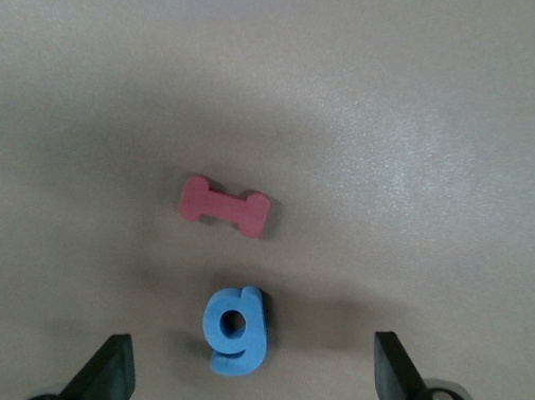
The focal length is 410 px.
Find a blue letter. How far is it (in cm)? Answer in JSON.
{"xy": [241, 347], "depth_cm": 15.7}
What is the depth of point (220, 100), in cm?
15.6
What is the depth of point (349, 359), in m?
0.169
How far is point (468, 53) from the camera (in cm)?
15.5
